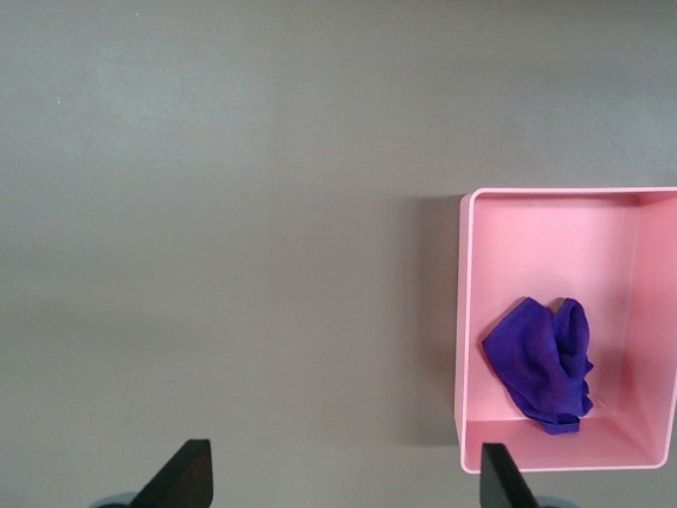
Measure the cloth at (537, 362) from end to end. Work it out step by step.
Actual size ~ 17.2 cm
Endpoints: (531, 298), (545, 429)
Size in the image = sqrt((545 - 531)**2 + (429 - 298)**2) = 132 px
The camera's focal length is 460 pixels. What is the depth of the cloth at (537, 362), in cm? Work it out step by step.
Depth = focal length * actual size / size in the image = 460 * 17.2 / 132 = 59.9 cm
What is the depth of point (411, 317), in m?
0.588
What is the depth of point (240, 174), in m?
0.541
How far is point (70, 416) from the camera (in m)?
0.612
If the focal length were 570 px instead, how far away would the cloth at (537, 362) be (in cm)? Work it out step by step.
Depth = focal length * actual size / size in the image = 570 * 17.2 / 132 = 74.3 cm
